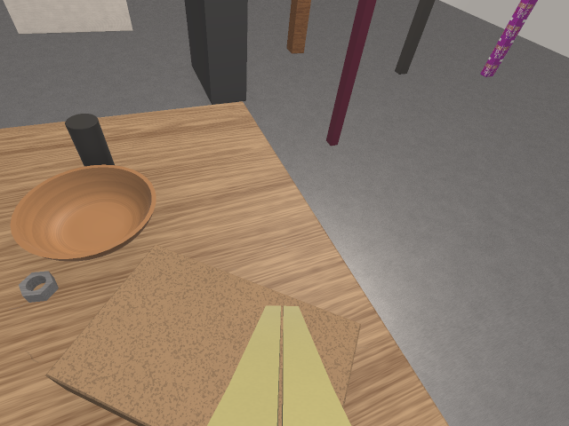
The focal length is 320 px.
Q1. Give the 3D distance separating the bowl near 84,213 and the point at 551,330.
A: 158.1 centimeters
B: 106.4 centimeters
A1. A: 158.1 centimeters

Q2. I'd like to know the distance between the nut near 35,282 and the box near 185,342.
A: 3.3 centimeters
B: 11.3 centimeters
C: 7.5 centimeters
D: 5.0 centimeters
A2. B: 11.3 centimeters

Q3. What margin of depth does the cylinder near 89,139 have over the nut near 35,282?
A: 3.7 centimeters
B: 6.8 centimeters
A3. A: 3.7 centimeters

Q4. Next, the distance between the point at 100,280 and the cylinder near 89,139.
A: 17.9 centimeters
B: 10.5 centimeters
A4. B: 10.5 centimeters

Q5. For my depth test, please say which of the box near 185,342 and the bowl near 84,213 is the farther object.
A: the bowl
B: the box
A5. A: the bowl

